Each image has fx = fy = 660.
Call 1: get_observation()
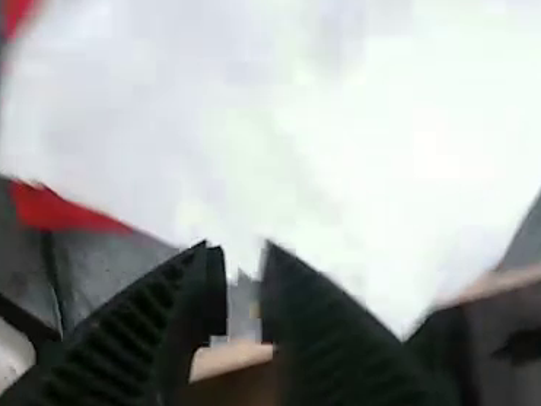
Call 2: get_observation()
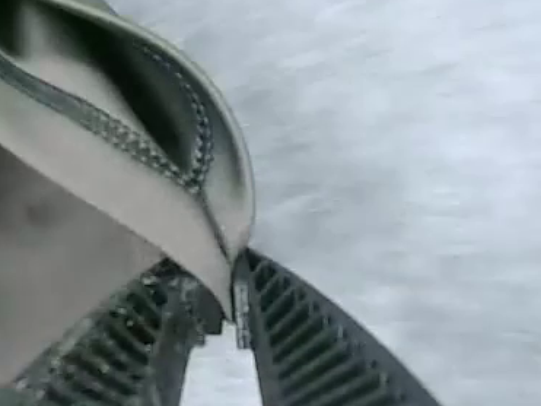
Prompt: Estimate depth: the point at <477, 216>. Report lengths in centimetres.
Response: Approx. 30.7 cm.

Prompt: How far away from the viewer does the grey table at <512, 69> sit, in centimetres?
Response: Approx. 30.0 cm.

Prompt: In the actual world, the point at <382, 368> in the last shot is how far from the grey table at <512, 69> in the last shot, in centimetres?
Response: Approx. 23.6 cm.

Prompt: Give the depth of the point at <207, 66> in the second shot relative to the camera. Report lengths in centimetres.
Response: Approx. 27.3 cm.

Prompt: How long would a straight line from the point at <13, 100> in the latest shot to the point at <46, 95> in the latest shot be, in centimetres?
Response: Approx. 0.7 cm.

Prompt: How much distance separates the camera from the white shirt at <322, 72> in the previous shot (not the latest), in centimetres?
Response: Approx. 23.4 cm.

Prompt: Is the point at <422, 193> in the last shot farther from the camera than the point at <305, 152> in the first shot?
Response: Yes.

